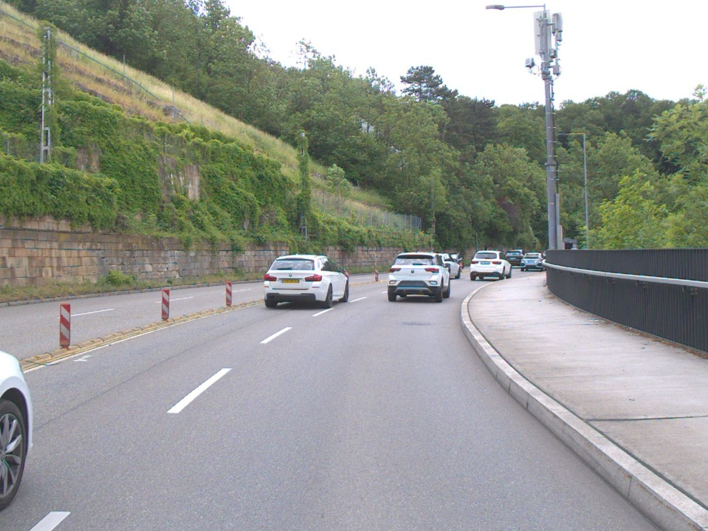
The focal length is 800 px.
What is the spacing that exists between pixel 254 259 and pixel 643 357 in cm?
3485

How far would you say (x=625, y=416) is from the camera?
695 centimetres

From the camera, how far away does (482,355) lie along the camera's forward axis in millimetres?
12392

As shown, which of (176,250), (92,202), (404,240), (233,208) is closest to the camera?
(92,202)

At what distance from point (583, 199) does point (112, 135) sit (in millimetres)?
53922

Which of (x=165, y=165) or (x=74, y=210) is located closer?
(x=74, y=210)

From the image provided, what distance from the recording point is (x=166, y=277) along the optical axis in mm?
34257

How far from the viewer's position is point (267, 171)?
49549 mm

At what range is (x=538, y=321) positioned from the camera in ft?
51.2

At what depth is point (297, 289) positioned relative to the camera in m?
21.4

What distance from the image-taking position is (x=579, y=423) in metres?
6.66

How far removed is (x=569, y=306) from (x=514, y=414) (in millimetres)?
11536

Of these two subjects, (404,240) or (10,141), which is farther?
(404,240)

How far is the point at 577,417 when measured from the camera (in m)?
6.93

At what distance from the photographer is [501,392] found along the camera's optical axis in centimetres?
921

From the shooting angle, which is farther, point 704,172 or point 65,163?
point 65,163

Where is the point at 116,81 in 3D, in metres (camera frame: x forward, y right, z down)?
(52.93, -15.90, -11.68)

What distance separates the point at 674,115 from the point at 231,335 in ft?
29.8

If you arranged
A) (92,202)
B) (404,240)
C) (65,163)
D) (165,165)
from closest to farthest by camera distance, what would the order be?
(92,202)
(65,163)
(165,165)
(404,240)

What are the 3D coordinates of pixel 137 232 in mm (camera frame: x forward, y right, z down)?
(32958, -8979, -1294)

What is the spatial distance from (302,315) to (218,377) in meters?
9.82

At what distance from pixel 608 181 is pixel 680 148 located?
50.0m

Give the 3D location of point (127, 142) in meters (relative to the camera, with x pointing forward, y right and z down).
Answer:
(35.27, -10.05, -5.22)
